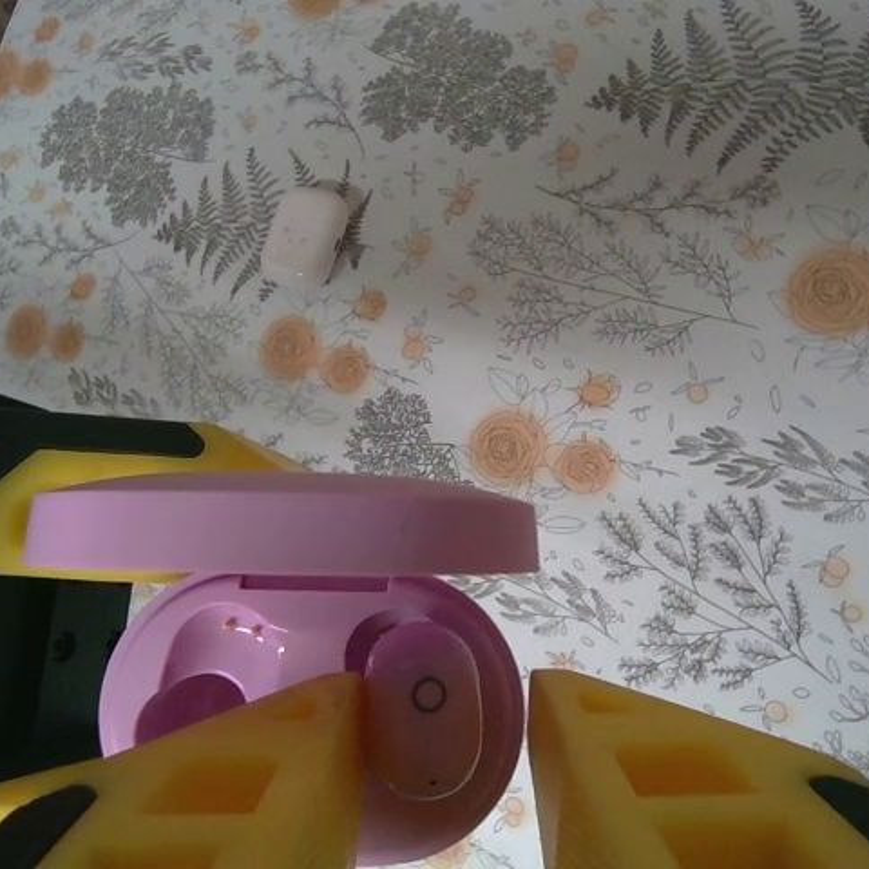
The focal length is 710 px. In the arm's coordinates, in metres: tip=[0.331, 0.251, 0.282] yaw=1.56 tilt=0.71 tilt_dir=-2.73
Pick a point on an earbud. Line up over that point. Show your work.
Earbud: pixel (422, 683)
Spot straight below the gripper: (446, 703)
Gap right in the picture ≈ -0.002 m
Gap up in the picture ≈ 0.003 m
Picture right, in the arm's axes = (cos(yaw), sin(yaw)) = (cos(1.56), sin(1.56)) = (0.011, 1.000)
Picture up, in the arm's axes = (-sin(yaw), cos(yaw)) = (-1.000, 0.011)
Move = gap right · picture right + gap up · picture up = -0.002 · (0.011, 1.000) + 0.003 · (-1.000, 0.011) = (-0.003, -0.002) m
New position = tip + move = (0.331, 0.251) + (-0.003, -0.002) = (0.328, 0.249) m
Length of the move = √((-0.003)² + (-0.002)²) = 0.004 m
Lined up before moving (within 0.02 m)? 0.004 < 0.02, so yes
